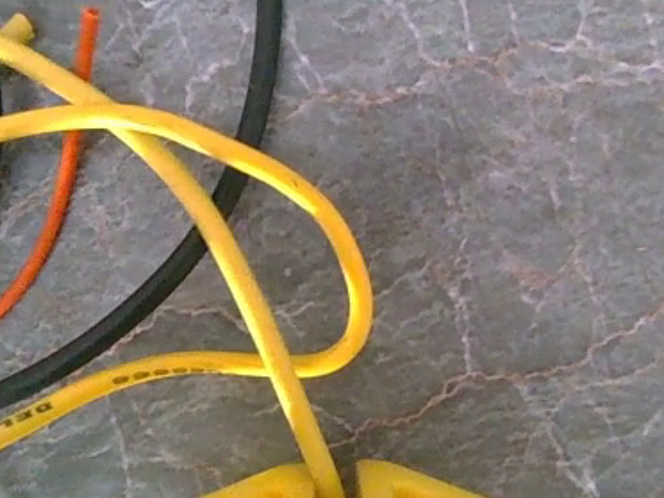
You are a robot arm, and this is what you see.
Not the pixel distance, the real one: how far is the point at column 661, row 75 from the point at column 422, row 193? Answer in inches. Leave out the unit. 1.3
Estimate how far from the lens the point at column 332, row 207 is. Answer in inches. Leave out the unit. 3.4
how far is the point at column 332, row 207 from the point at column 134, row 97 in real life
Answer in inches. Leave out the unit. 1.2
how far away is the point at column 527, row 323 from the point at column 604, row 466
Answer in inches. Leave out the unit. 0.9
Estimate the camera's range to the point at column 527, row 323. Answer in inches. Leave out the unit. 3.6
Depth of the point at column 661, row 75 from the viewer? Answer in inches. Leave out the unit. 3.4
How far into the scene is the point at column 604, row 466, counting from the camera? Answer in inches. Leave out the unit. 3.6
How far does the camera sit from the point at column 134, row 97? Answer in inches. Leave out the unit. 3.6
